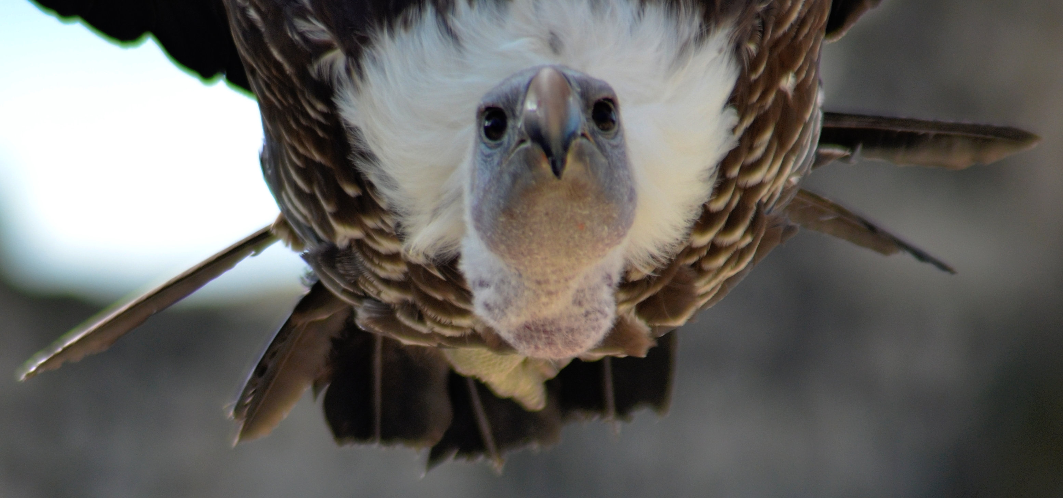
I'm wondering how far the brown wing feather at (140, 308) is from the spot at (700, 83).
35.6cm
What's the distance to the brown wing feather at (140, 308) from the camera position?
63.4cm
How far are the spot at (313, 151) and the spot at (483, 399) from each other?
25.0cm
